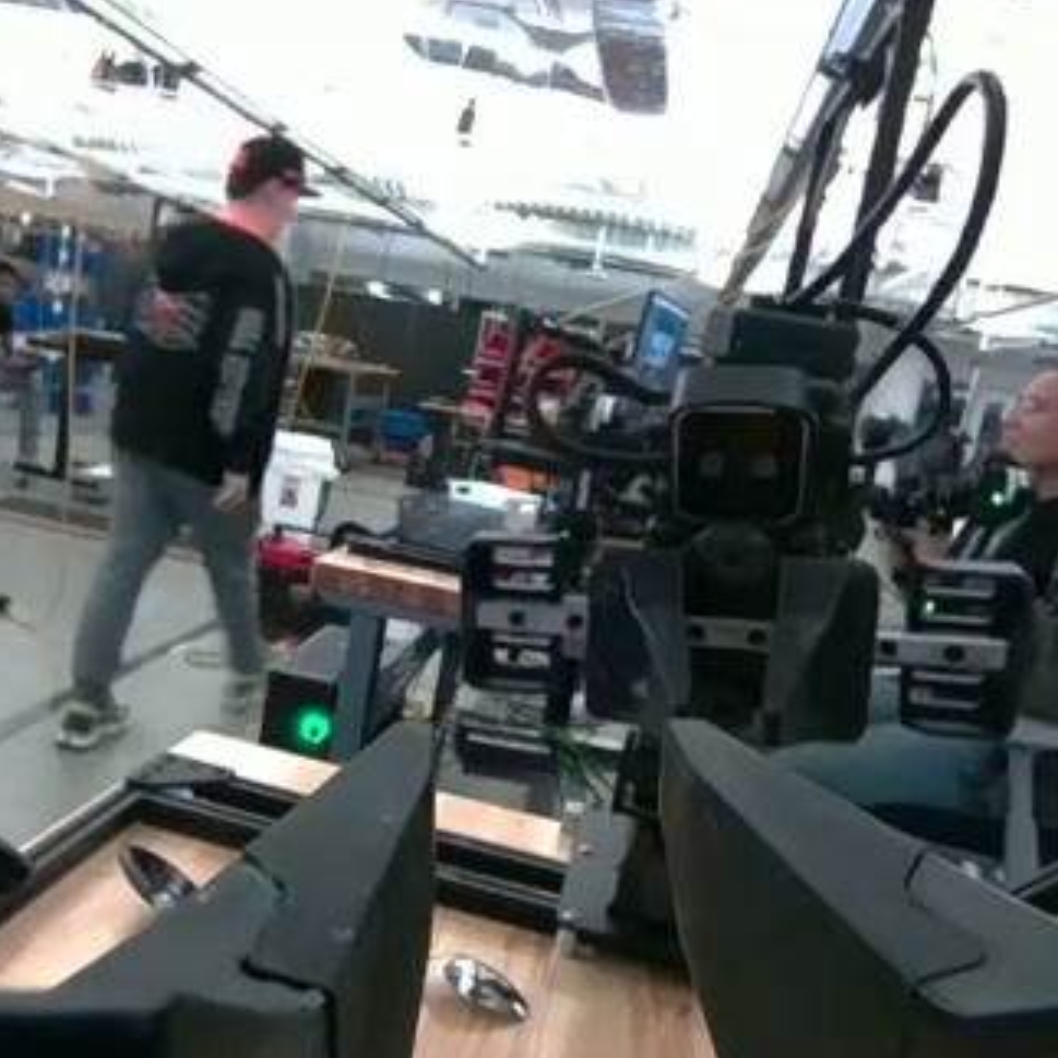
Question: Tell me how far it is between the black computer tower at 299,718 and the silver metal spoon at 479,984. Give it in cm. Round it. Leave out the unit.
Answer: 174

